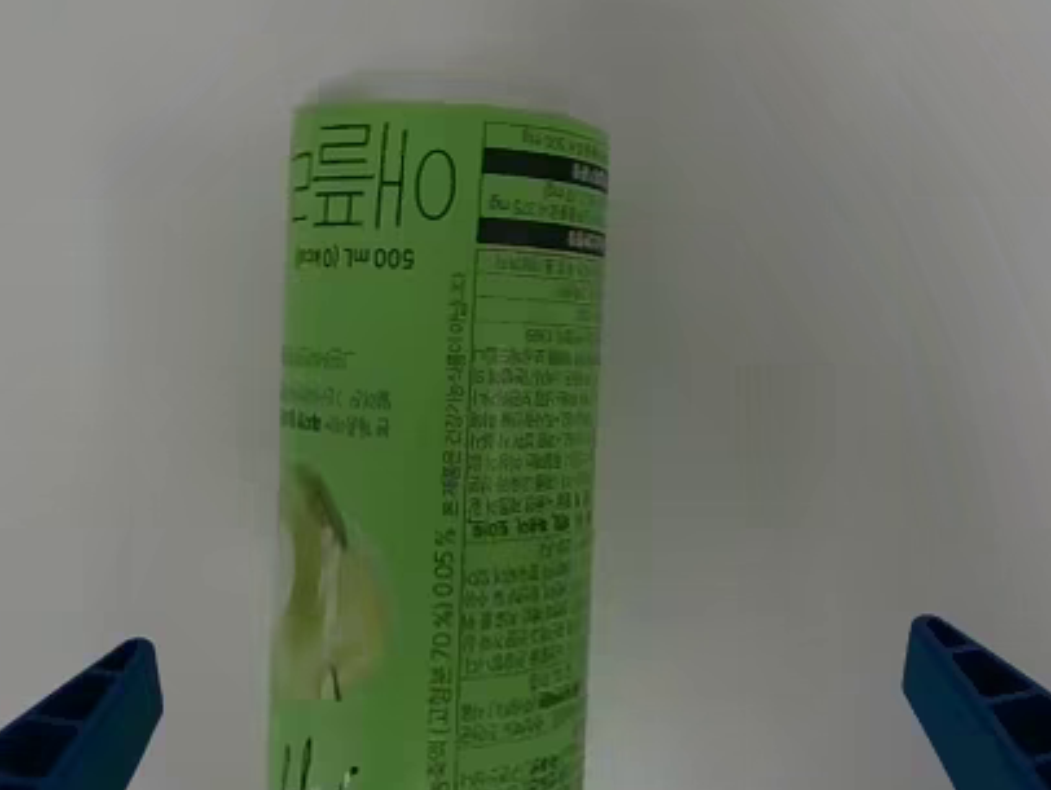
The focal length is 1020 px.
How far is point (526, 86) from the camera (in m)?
0.237
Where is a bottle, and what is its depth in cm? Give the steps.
Pixel: (449, 573)
Opposite edges: (275, 631), (588, 644)
Size in pixels = sqrt((588 - 275)**2 + (644 - 631)**2) = 313 px
True size ~ 5.8 cm
Depth = focal length * true size / size in pixels = 1020 * 5.8 / 313 = 18.9 cm
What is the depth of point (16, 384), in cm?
24.7
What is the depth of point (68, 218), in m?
0.247
